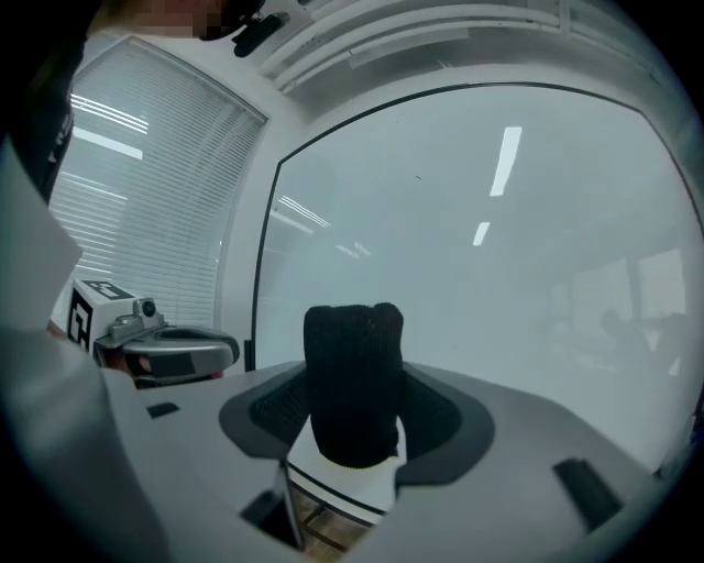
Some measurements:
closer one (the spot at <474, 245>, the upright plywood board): Not in this picture
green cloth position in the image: Not visible
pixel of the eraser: <352, 379>
